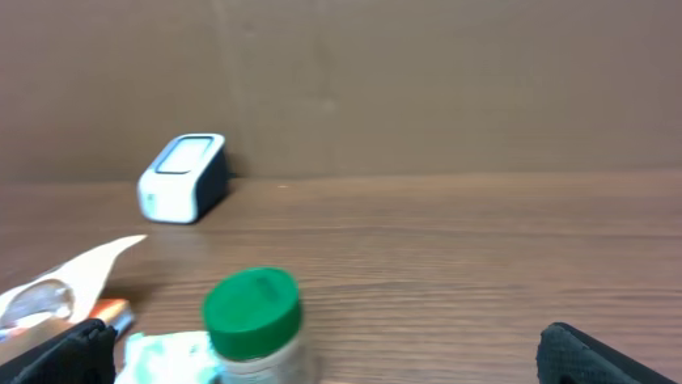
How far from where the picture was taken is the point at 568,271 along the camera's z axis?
392 mm

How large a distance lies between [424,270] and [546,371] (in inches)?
13.14

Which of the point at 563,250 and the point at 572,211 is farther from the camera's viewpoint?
the point at 572,211

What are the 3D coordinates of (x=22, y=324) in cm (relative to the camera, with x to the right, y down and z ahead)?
(-23.5, 9.8, 31.0)

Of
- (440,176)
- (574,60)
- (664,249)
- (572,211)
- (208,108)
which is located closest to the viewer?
(664,249)

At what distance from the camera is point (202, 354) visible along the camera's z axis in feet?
1.083

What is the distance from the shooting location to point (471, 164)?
0.614 meters

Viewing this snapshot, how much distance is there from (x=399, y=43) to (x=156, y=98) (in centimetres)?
40.4

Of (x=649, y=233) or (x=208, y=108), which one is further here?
(x=208, y=108)

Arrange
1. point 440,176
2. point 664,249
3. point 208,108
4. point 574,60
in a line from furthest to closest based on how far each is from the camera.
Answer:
1. point 208,108
2. point 440,176
3. point 574,60
4. point 664,249

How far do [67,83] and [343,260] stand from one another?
605mm

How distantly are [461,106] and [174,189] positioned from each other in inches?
15.86

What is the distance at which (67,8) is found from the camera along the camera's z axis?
2.158ft

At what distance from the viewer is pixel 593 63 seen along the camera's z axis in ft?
1.716

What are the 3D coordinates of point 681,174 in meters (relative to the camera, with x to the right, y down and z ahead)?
(0.425, -0.021, 0.529)

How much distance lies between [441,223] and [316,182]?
0.222m

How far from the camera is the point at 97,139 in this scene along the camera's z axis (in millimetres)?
759

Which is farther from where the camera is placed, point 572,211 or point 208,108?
point 208,108

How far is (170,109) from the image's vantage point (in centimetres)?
69.2

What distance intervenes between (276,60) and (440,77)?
0.768 feet

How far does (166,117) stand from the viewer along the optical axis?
0.702m

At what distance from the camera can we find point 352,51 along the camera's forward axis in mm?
584

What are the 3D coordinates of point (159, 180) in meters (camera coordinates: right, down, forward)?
(-0.247, -0.016, 0.573)
